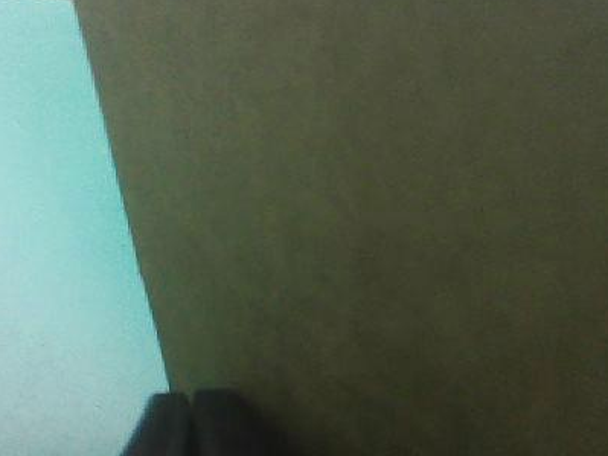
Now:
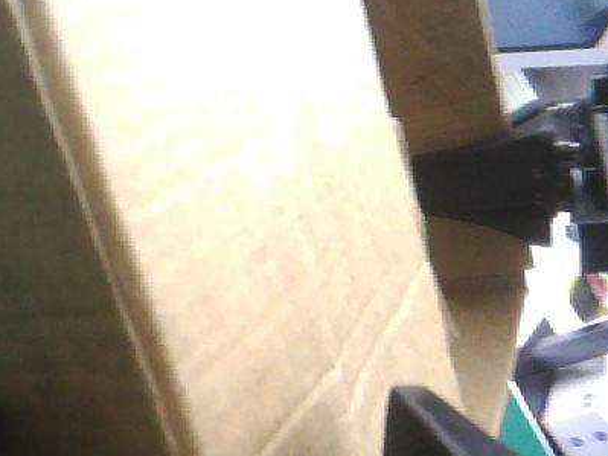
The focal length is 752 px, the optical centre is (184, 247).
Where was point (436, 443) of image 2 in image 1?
on the gripper
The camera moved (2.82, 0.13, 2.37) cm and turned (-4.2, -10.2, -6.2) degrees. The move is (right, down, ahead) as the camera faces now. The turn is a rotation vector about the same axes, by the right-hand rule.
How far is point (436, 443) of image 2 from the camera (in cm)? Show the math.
Same point in image 1: it moves with the camera, so can't triangulate
Depth by eye ≈ 9.7 cm
